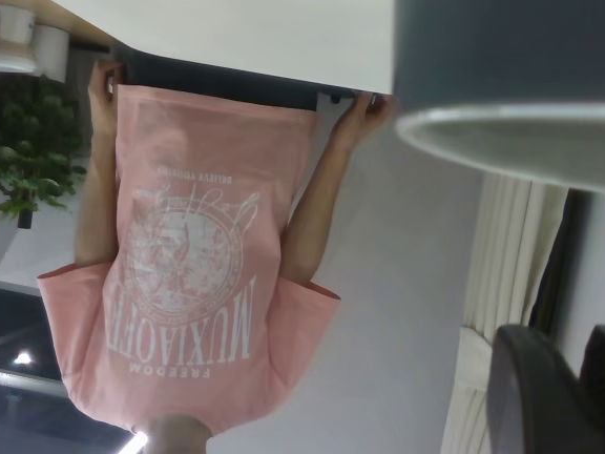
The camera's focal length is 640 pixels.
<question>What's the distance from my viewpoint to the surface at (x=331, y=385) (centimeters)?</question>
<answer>Roughly 138.7cm from the viewpoint.</answer>
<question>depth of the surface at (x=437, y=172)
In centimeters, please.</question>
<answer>It's roughly 133.2cm from the lens.</answer>
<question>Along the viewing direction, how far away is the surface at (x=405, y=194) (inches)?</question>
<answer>That's 52.8in.</answer>
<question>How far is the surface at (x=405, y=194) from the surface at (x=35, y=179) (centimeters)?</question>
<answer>Roughly 336.2cm in a straight line.</answer>
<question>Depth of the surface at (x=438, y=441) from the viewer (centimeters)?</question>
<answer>Roughly 139.8cm from the viewpoint.</answer>
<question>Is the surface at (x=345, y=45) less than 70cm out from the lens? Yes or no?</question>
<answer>yes</answer>
